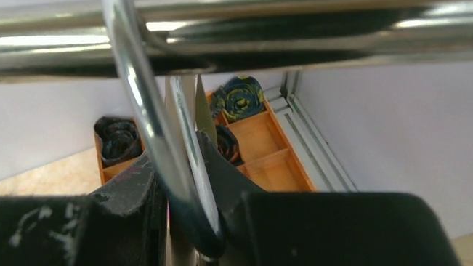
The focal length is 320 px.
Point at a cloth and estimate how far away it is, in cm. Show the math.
Position in the image: (115, 128)
Edges: (113, 117), (123, 160)
Apparent size = sqrt((123 - 113)**2 + (160 - 117)**2) = 44 px
True size ~ 8.8 cm
Distance = focal length * true size / apparent size = 320 * 8.8 / 44 = 64.0 cm
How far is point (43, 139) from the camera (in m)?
0.60
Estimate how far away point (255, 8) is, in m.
0.07
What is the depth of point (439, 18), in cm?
6.7
